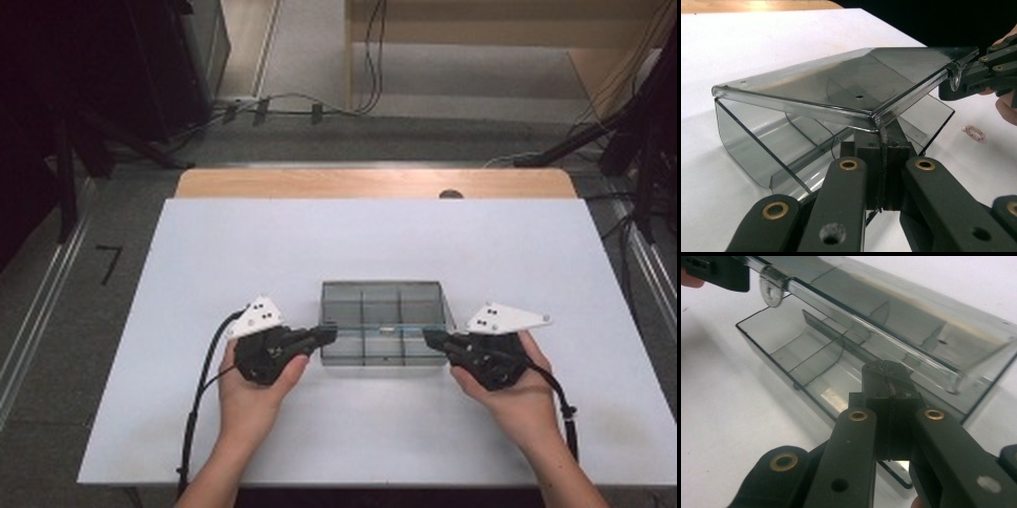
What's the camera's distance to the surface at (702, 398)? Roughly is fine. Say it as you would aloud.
twenty-one centimetres
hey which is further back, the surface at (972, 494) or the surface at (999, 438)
the surface at (999, 438)
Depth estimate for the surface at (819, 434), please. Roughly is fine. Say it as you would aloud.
seventeen centimetres
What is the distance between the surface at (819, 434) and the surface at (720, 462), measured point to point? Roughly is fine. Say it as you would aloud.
seven centimetres
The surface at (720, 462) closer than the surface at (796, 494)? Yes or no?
no
